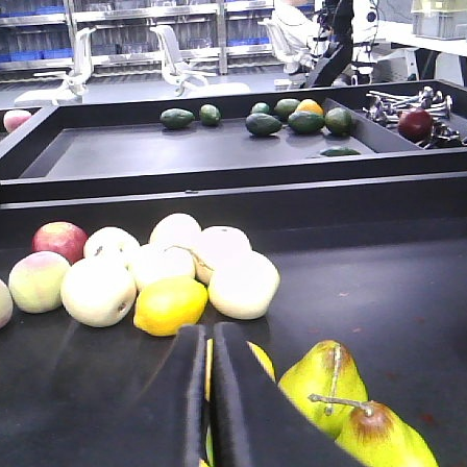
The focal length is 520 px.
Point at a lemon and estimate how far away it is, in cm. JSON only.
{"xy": [171, 302], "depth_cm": 57.8}
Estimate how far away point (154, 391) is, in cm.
8.6
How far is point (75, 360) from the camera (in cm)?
57.2
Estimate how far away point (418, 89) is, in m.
1.58
